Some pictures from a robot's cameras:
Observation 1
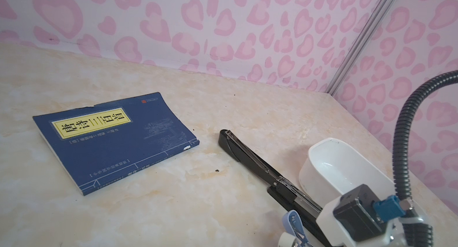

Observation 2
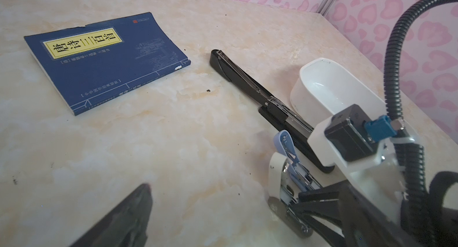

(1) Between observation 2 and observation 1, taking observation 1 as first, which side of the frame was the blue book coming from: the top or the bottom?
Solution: the bottom
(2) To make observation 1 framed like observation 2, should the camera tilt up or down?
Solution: down
